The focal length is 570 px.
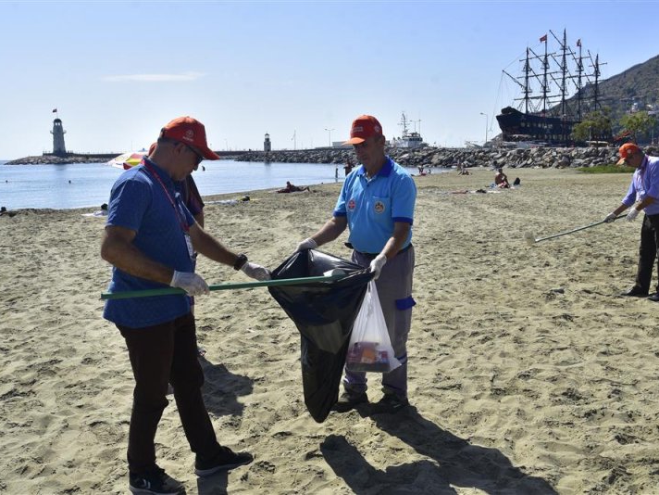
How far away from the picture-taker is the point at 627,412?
11.4 ft

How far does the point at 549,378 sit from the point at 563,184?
21.8 meters

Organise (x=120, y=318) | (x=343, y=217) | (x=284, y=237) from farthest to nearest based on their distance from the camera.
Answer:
1. (x=284, y=237)
2. (x=343, y=217)
3. (x=120, y=318)

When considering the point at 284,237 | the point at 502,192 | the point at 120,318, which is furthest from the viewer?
the point at 502,192

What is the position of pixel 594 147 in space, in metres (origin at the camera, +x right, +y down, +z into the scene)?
(26.44, -9.92, 56.59)

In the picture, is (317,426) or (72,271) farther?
(72,271)

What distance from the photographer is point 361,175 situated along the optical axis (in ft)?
11.9

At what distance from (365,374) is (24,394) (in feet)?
7.92

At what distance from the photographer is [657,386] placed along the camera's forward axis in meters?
3.85

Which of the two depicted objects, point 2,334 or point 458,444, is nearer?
point 458,444

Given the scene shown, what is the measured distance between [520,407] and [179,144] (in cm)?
261

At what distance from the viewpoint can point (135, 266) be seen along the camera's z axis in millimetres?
2485

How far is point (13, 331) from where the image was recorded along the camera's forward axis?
18.0 ft

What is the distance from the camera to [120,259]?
2467mm

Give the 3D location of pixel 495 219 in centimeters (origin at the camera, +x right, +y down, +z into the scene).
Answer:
(378, -64, 1293)

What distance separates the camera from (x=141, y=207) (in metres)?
2.49

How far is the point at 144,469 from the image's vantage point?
2812mm

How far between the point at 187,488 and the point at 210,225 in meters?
11.0

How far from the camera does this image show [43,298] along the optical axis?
6710mm

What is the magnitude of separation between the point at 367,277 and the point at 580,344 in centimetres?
253

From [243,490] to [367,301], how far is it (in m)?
1.21

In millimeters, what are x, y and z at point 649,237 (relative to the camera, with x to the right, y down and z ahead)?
(3443, -105, 6102)
